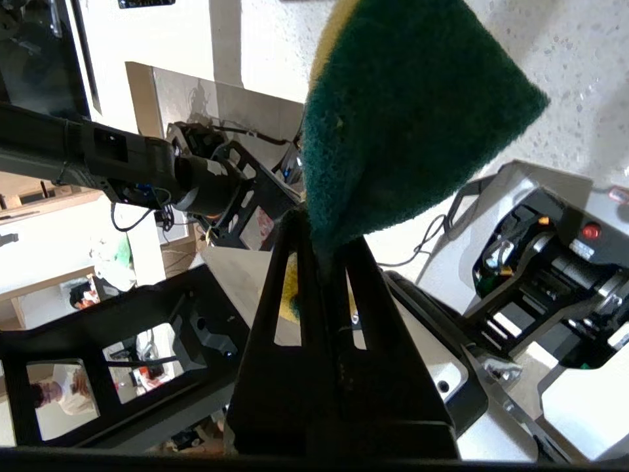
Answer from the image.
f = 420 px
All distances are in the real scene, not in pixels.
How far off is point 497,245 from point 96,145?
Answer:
About 35.5 inches.
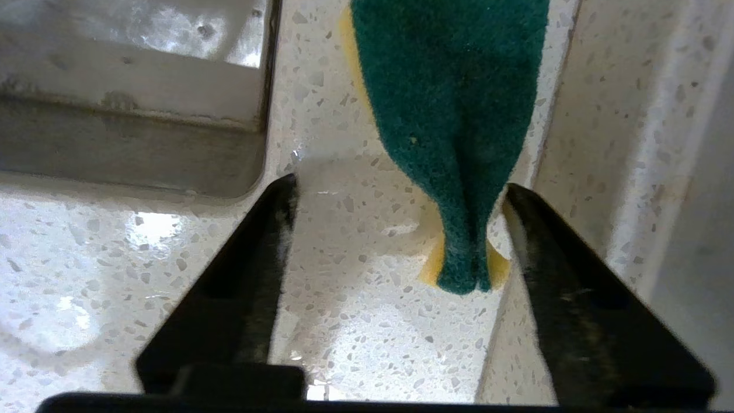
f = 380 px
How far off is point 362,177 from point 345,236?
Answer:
About 0.9 inches.
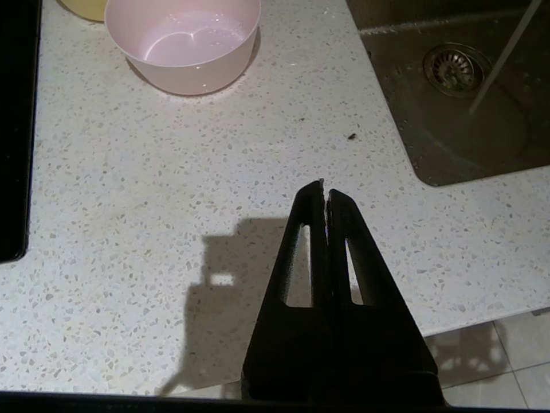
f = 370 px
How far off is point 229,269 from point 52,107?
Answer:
About 8.2 inches.
